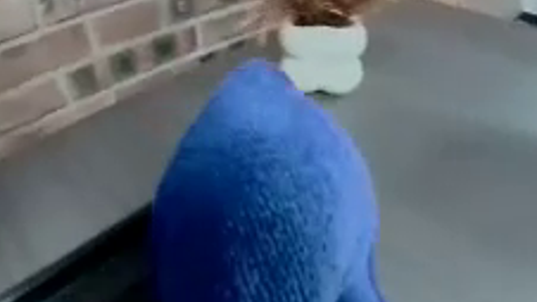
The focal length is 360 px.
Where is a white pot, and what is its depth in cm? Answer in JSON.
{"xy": [319, 60], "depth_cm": 38.7}
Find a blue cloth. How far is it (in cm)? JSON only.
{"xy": [262, 224], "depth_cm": 8.9}
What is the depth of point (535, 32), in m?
0.56
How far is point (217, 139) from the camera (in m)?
0.10
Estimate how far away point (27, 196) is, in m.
0.32
